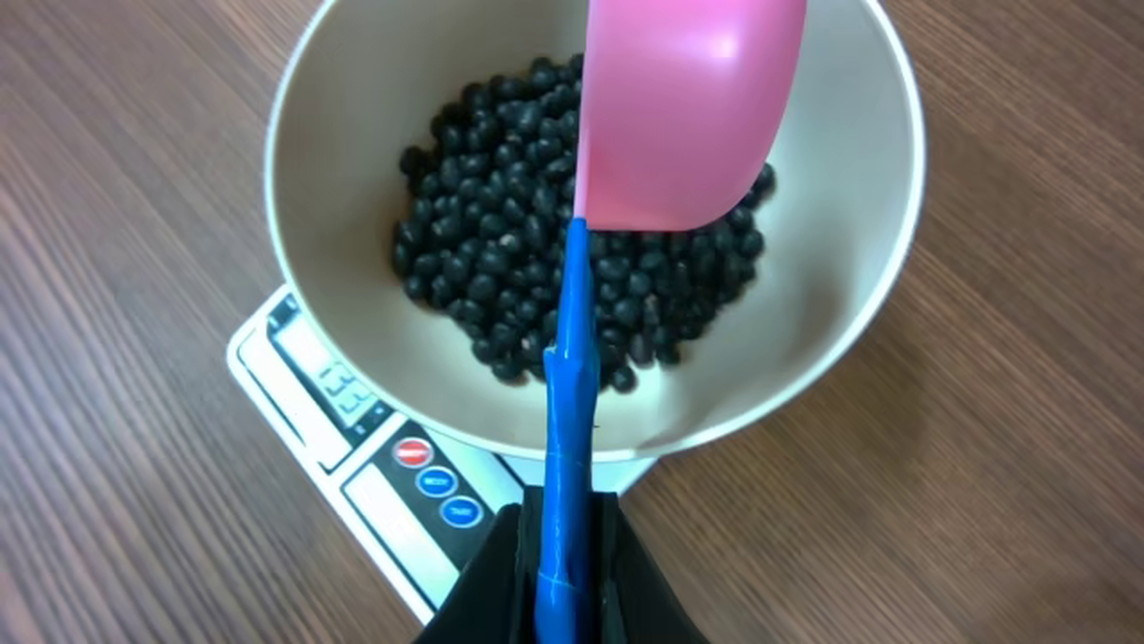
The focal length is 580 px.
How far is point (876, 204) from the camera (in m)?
0.148
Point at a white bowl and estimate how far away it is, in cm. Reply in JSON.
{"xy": [390, 54], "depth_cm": 18.3}
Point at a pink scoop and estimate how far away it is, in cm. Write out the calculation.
Pixel: (689, 59)
Edges: (581, 108), (781, 118)
Apparent size = √((781 − 581)² + (118 − 108)²) = 200 px
Physical size ≈ 3.8 cm
Depth = focal length × physical size ÷ apparent size = 580 × 3.8 ÷ 200 = 11.0 cm
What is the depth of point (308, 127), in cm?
16.5
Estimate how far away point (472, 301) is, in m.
0.195
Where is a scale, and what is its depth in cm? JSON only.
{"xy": [415, 489], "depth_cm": 21.4}
